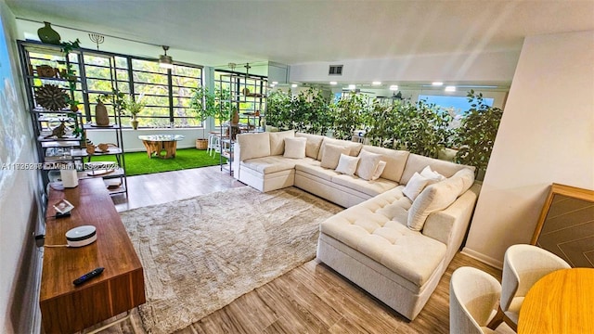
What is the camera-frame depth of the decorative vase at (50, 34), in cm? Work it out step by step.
Opposite edges: (37, 34), (59, 34)
True size across the line of sight ≈ 25.8 cm
Size in the image = 59 - 37 = 22 px
Focal length ≈ 240 px
Distance = focal length × true size / size in the image = 240 × 25.8 / 22 = 281.5 cm
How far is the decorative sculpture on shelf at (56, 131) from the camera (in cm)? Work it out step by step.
Opposite edges: (63, 120), (47, 138)
True size across the line of sight ≈ 29.8 cm
Size in the image = √((63 - 47)² + (138 - 120)²) = 24 px
Distance = focal length × true size / size in the image = 240 × 29.8 / 24 = 298.0 cm
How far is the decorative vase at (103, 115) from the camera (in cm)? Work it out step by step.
Opposite edges: (99, 101), (103, 126)
True size across the line of sight ≈ 35.7 cm
Size in the image = √((103 - 99)² + (126 - 101)²) = 25 px
Distance = focal length × true size / size in the image = 240 × 35.7 / 25 = 342.7 cm
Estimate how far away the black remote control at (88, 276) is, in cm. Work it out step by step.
Opposite edges: (73, 284), (104, 268)
True size across the line of sight ≈ 20.3 cm
Size in the image = √((104 - 73)² + (284 - 268)²) = 35 px
Distance = focal length × true size / size in the image = 240 × 20.3 / 35 = 139.2 cm
